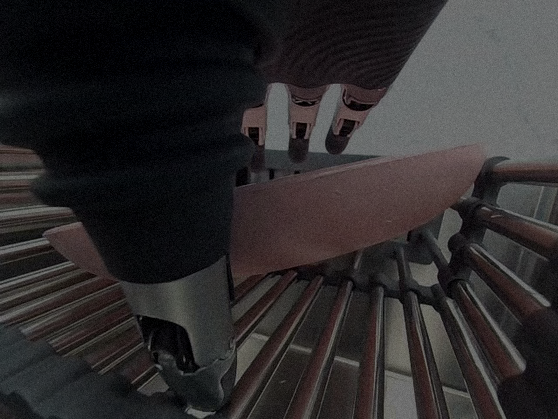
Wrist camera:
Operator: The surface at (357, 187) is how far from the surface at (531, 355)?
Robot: ~7.1 cm
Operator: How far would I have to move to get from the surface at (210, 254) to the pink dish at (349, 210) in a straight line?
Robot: ~5.4 cm
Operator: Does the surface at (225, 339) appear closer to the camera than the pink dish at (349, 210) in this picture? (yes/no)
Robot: Yes
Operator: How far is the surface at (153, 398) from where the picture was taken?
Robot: ~7.0 cm
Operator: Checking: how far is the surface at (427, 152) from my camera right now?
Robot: ~9.3 cm
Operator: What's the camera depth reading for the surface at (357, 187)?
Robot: ~8.9 cm
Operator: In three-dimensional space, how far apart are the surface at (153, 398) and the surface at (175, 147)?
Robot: ~6.6 cm
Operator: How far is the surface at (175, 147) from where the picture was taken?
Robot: ~4.6 cm
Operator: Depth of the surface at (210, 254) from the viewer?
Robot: ~6.1 cm
